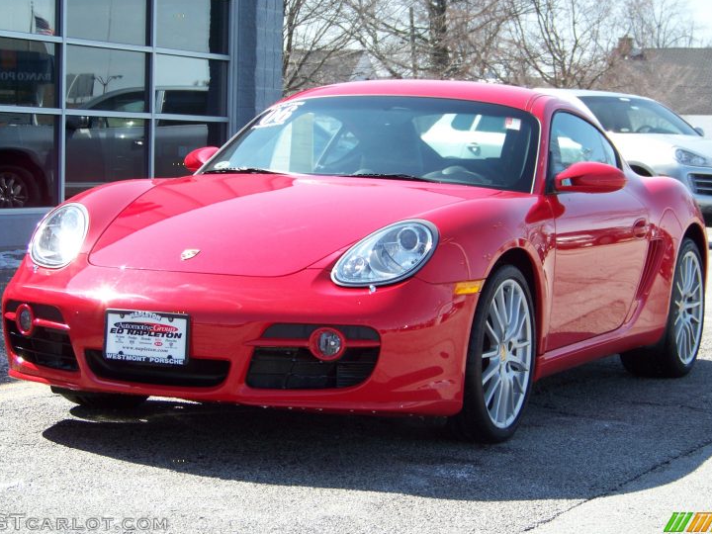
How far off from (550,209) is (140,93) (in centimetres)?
947

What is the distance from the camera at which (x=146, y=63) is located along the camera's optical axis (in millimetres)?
13927

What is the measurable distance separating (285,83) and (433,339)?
29266mm

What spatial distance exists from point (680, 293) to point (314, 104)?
2256 millimetres

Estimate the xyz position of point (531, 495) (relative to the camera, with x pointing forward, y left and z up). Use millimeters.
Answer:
(3944, -564, -736)

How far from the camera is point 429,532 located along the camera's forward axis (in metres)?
3.49

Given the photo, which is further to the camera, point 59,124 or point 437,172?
point 59,124

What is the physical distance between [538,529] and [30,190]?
9.81 meters

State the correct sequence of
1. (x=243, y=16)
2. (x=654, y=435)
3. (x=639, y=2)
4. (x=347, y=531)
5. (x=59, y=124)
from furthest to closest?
1. (x=639, y=2)
2. (x=243, y=16)
3. (x=59, y=124)
4. (x=654, y=435)
5. (x=347, y=531)

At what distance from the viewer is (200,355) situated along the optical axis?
4105mm

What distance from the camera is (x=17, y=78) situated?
12.2 metres

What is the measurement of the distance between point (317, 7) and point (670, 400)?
2766 cm

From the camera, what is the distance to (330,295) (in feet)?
13.4

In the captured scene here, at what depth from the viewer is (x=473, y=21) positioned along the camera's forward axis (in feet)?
114

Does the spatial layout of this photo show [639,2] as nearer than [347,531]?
No

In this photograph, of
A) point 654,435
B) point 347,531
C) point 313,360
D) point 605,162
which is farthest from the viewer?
point 605,162

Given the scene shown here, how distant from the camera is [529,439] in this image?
4.78 meters

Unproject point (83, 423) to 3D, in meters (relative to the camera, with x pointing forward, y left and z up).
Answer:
(4.76, 1.05, -0.61)

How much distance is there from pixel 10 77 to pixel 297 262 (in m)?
8.69

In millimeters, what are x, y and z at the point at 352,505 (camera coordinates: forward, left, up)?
(3716, 10, -722)

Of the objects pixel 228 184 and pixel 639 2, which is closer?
pixel 228 184

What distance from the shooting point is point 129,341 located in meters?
4.18

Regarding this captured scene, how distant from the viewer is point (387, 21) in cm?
3353
